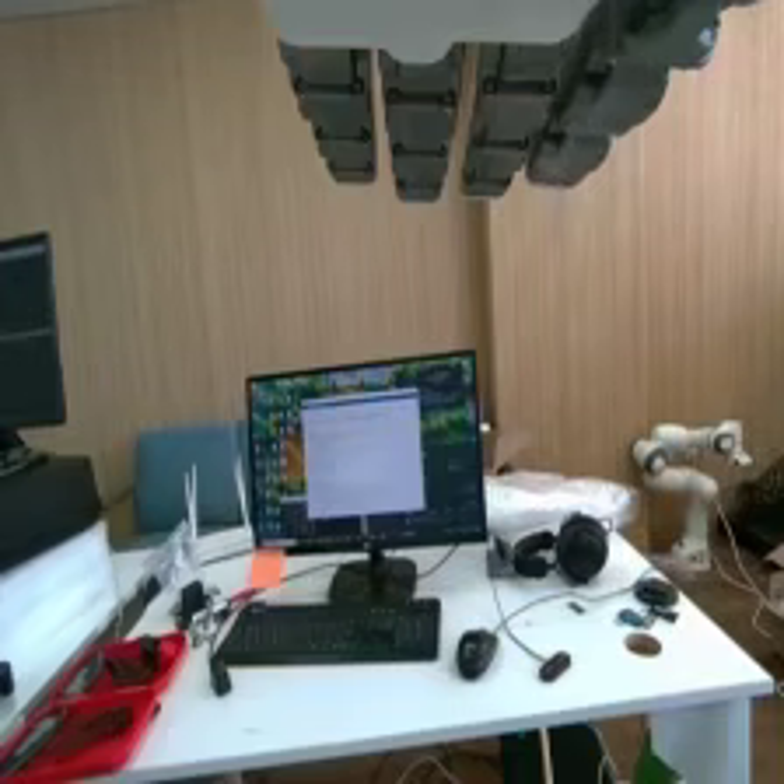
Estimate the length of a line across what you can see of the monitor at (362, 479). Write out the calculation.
Actual size ≈ 54.4 cm
Opposite edges: (252, 489), (482, 470)
Size in the image = √((482 − 252)² + (489 − 470)²) = 231 px
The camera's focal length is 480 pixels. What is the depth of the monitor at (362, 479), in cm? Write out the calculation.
Distance from the camera = focal length × actual size ÷ size in the image = 480 × 54.4 ÷ 231 = 113.0 cm
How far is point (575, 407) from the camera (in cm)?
270.7
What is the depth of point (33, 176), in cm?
275.9
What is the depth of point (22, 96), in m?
2.721
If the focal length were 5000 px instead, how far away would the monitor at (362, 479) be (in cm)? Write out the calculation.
Distance from the camera = focal length × actual size ÷ size in the image = 5000 × 54.4 ÷ 231 = 1177.5 cm
